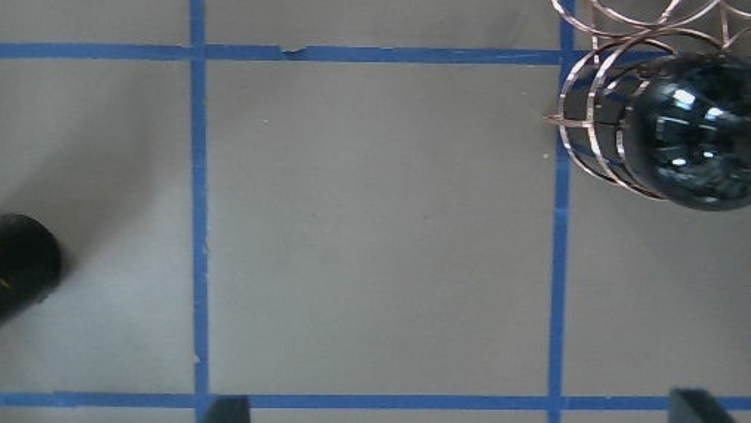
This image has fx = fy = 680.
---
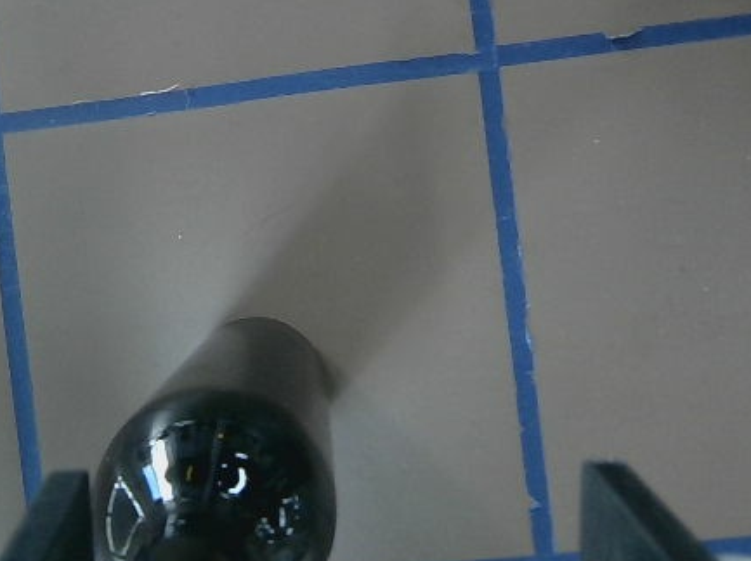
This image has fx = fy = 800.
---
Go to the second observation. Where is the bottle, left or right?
Left

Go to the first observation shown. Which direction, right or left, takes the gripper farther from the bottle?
Left

